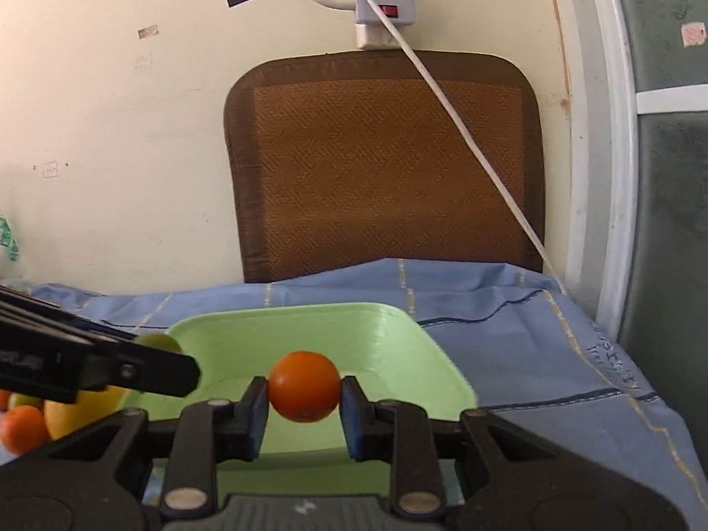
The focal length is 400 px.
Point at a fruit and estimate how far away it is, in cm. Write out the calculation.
Pixel: (304, 383)
Edges: (303, 351), (303, 421)
Size in the image = 421 - 351 = 70 px
Real size: about 2.5 cm
Depth = focal length * real size / size in the image = 400 * 2.5 / 70 = 14.3 cm
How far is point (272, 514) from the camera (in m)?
0.054
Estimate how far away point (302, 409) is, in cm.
13.0
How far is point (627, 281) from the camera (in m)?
0.322
